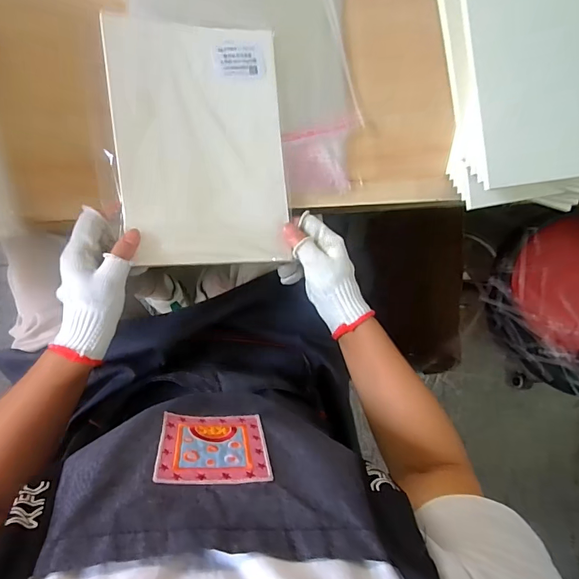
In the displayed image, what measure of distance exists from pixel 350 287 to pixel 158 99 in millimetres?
283

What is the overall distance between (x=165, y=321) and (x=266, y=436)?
26.1 centimetres

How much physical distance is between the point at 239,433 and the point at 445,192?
401 millimetres

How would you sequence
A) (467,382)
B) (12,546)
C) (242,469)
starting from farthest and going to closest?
(467,382), (242,469), (12,546)

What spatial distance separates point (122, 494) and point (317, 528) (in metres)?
0.122

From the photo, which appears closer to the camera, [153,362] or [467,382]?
[153,362]

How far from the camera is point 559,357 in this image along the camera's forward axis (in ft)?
2.804

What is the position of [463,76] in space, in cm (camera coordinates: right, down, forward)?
(18.7, -23.2, 50.0)

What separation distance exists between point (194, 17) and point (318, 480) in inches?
19.20

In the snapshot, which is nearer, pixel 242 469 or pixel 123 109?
pixel 242 469

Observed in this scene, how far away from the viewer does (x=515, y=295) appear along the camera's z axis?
35.40 inches

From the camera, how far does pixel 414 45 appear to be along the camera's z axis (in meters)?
0.514

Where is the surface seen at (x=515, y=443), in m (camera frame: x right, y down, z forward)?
(0.820, 0.578, 1.558)

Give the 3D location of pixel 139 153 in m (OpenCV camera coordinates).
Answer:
(-0.153, -0.135, 0.401)

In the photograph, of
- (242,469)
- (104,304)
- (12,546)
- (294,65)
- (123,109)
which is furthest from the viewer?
(294,65)

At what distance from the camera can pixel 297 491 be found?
0.839 feet

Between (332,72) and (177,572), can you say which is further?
(332,72)

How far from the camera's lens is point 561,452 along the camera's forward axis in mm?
1571

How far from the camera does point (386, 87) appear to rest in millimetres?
522

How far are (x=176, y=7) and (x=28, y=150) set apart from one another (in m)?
0.224

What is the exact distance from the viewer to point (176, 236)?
1.352 ft

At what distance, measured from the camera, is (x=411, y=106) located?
0.526 metres

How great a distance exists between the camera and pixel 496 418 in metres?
1.543
